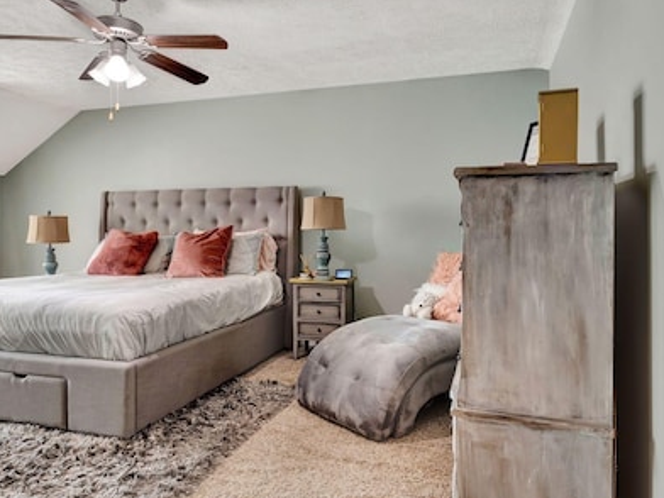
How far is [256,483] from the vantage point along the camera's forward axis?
2203mm

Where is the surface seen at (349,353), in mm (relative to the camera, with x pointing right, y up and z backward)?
(100, -578, -2890)

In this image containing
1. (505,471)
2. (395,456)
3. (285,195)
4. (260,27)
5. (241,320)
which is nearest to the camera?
(505,471)

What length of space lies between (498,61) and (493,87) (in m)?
0.28

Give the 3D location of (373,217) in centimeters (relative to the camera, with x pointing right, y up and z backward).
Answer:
(36, 28, -448)

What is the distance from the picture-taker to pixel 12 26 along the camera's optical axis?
3170 mm

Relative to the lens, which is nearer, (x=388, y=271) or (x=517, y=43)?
(x=517, y=43)

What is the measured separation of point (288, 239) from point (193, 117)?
62.5 inches

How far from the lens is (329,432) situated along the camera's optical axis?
2.74 m

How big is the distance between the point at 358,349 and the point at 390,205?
185 centimetres

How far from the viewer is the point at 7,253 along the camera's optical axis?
5669 mm

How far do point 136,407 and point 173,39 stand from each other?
6.26ft

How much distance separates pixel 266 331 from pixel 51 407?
172 cm

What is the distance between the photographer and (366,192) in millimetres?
4486

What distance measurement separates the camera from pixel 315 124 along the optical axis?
4.62m

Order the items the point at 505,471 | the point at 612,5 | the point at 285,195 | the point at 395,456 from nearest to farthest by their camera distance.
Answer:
the point at 505,471 < the point at 612,5 < the point at 395,456 < the point at 285,195

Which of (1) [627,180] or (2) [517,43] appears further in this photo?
(2) [517,43]

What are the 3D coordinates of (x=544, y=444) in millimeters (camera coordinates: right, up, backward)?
(651, -597, -1591)

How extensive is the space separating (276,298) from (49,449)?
7.20 ft

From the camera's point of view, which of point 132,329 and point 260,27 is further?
point 260,27

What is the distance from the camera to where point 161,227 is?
495 centimetres

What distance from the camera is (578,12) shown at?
2662 mm

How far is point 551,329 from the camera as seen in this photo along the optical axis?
5.20 ft
